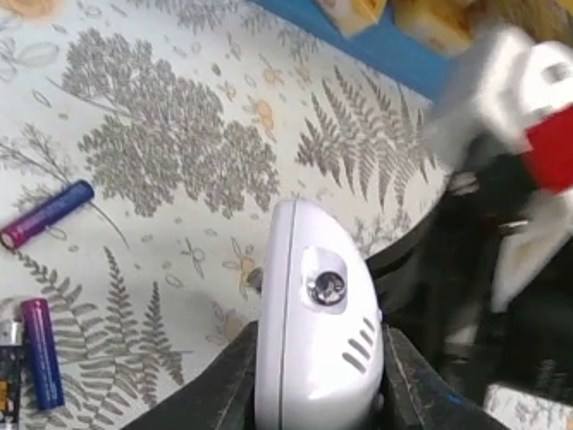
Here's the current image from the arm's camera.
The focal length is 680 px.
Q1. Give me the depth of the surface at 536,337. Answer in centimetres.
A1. Roughly 22.6 centimetres from the viewpoint.

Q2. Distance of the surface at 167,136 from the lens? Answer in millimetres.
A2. Roughly 342 millimetres.

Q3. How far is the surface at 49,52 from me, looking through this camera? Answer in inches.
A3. That's 12.1 inches.

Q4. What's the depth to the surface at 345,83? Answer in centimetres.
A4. Approximately 46.0 centimetres.

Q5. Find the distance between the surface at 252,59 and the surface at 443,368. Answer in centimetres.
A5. The distance is about 24.2 centimetres.

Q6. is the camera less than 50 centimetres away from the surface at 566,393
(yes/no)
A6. yes

